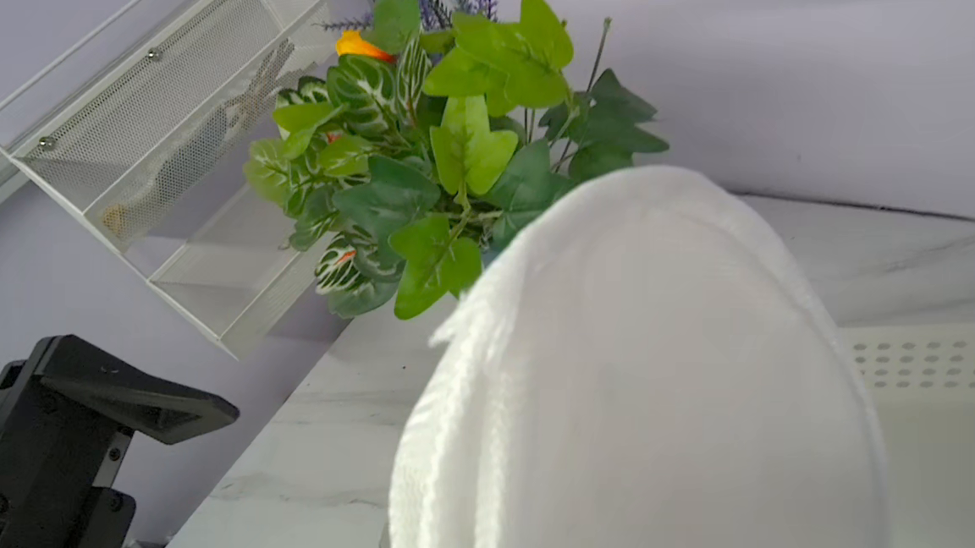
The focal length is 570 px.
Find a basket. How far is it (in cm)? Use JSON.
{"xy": [122, 128], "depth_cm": 60.7}
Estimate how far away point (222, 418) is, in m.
0.235
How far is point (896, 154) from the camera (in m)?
0.524
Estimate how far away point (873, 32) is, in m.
0.465
